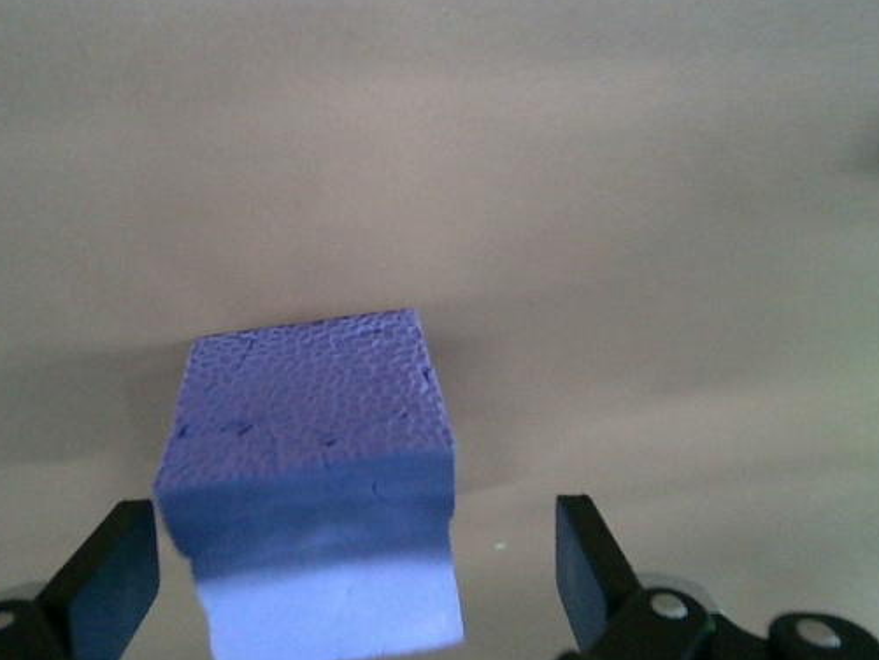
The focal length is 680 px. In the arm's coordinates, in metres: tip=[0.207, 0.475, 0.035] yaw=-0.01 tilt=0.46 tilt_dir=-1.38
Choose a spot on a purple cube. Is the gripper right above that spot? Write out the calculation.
Purple cube: at (313, 487)
Going straight down, the gripper lands at: (359, 506)
Error right in the picture ≈ -0.009 m
Error up in the picture ≈ 0.025 m
Picture right, in the arm's axes = (cos(yaw), sin(yaw)) = (cos(-0.01), sin(-0.01)) = (1.000, -0.010)
Picture up, in the arm's axes = (-sin(yaw), cos(yaw)) = (0.010, 1.000)
Move = error right · picture right + error up · picture up = -0.009 · (1.000, -0.010) + 0.025 · (0.010, 1.000) = (-0.009, 0.025) m
Target = tip + move = (0.207, 0.475) + (-0.009, 0.025) = (0.198, 0.500) m
Length of the move = √((-0.009)² + 0.025²) = 0.027 m
Lined up (within 0.02 m)? 0.027 ≥ 0.02, so no
